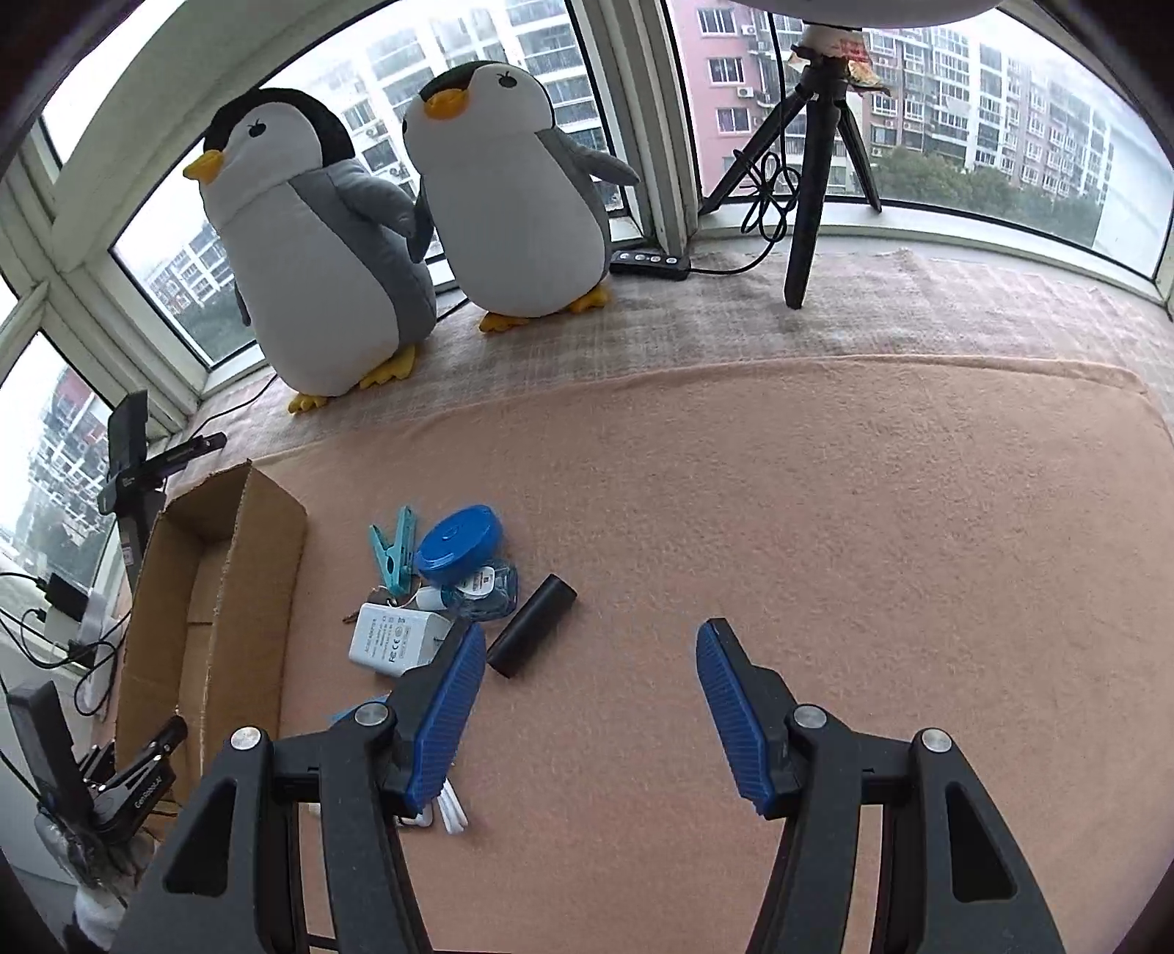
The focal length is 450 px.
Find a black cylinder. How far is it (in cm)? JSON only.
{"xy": [540, 614], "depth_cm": 19.8}
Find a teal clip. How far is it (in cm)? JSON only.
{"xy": [397, 558], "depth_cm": 23.3}
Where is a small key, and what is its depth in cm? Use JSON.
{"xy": [376, 594], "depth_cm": 23.2}
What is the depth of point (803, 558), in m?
0.193
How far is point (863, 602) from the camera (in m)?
0.175
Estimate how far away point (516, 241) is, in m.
0.267
